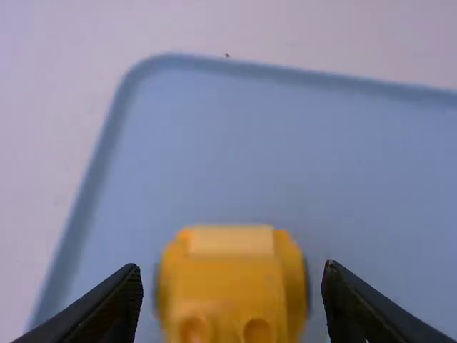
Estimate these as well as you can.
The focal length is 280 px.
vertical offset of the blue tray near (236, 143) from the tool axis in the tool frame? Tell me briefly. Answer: It's 0.6 inches up.
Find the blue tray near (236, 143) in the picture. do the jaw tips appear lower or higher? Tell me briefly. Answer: The jaw tips are lower in the picture.
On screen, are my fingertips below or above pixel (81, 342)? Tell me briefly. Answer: In the photo, the fingertips are above pixel (81, 342).
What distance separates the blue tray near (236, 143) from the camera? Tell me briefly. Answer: I'd say 6.9 inches.
